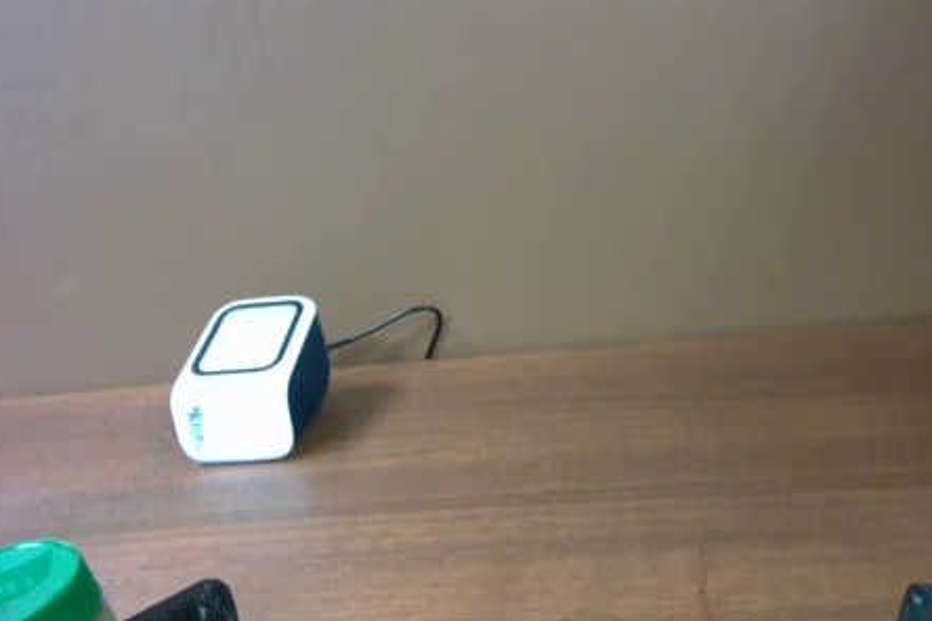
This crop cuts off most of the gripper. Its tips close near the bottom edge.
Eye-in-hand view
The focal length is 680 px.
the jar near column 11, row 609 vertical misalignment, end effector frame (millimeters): down: 119
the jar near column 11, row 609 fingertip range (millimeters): 270
